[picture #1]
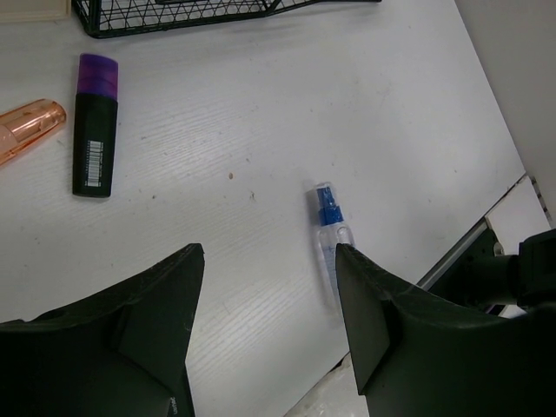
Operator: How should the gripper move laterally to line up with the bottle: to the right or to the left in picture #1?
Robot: left
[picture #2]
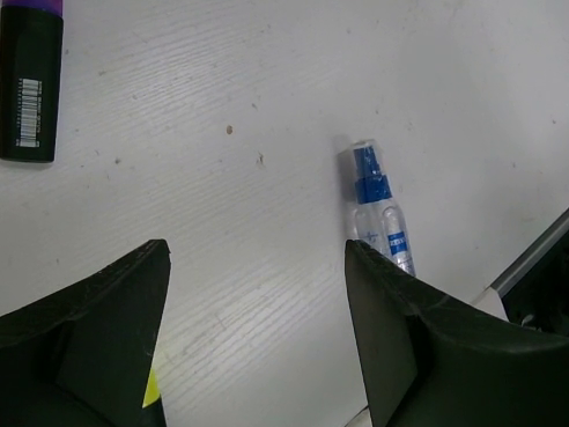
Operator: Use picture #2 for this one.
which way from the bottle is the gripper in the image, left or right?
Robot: left
